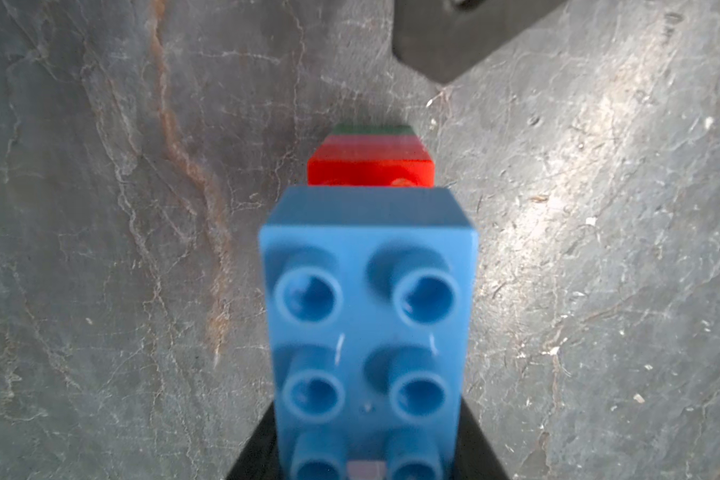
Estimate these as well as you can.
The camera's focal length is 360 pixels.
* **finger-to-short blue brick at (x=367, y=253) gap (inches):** 2.3
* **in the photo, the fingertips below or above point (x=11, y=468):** above
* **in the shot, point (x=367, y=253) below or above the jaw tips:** above
